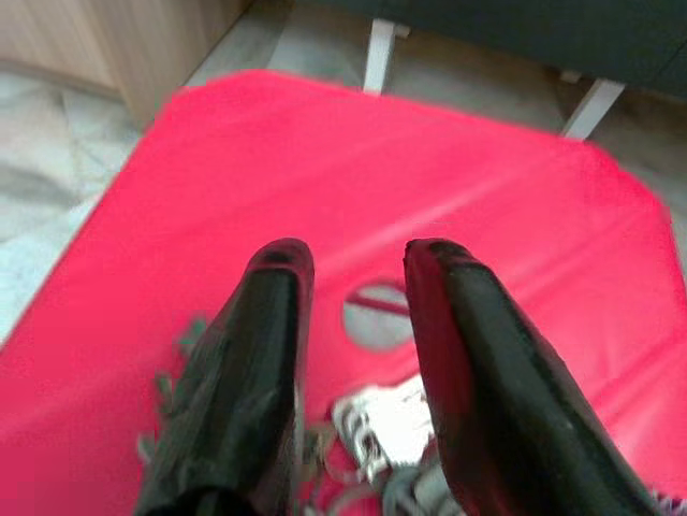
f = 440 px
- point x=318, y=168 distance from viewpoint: 0.210 meters
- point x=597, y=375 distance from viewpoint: 0.162 meters
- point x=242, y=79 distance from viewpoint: 0.243 meters
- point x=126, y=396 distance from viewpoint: 0.146 meters
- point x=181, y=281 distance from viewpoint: 0.171 meters
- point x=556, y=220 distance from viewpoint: 0.204 meters
